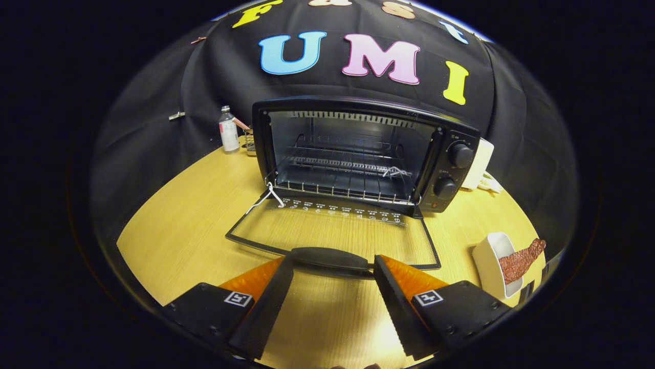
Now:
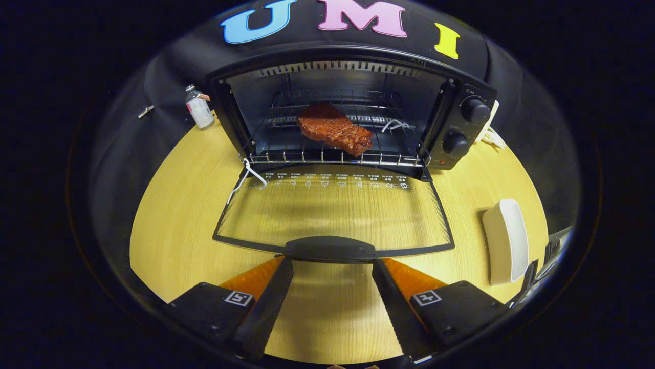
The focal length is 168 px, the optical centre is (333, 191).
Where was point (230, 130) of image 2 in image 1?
[261, 156]
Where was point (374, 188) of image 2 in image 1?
[372, 221]
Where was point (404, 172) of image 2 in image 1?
[398, 210]
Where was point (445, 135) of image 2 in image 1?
[435, 179]
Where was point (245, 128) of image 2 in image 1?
[274, 158]
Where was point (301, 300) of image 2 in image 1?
[291, 308]
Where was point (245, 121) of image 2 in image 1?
[275, 152]
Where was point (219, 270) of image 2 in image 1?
[218, 272]
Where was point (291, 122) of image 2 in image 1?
[310, 163]
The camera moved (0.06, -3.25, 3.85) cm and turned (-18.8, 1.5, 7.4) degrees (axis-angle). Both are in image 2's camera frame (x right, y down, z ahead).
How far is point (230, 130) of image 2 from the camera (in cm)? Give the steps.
Match in image 1: (261, 156)
Lens distortion: too large to triangulate
Depth: about 17.1 cm
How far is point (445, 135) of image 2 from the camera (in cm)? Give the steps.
Match in image 1: (435, 179)
Lens distortion: too large to triangulate
Depth: about 16.2 cm
